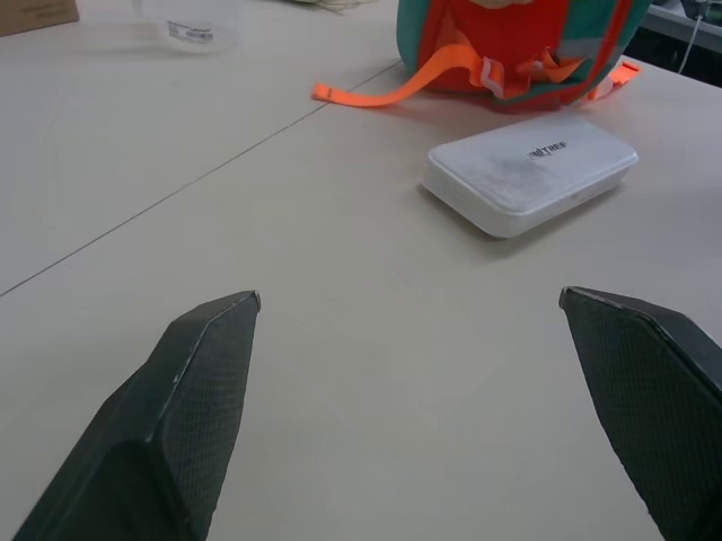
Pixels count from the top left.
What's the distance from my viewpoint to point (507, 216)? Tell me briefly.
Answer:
It's roughly 0.266m from the lens.
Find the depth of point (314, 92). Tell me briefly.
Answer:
Around 0.417m.
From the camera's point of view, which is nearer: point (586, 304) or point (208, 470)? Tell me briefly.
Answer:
Point (208, 470) is nearer.
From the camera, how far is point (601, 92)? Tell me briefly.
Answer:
Somewhere near 0.493m.
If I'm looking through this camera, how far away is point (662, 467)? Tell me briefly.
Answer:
0.068m, roughly.
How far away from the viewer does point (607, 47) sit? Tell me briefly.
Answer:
I'd say 0.387m.
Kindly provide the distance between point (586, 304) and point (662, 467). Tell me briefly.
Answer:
roughly 0.033m
